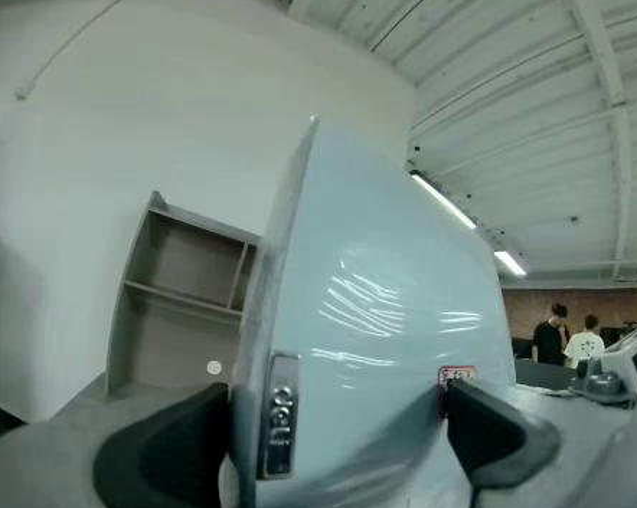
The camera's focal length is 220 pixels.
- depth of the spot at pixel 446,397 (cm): 8.6
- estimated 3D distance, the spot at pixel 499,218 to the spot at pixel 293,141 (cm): 320.7
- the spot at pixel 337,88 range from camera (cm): 111.1
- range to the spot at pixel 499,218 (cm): 259.2
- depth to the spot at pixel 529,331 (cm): 343.8
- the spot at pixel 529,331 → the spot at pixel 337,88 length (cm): 589.9
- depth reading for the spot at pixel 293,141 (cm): 94.1
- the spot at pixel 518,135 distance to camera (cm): 142.1
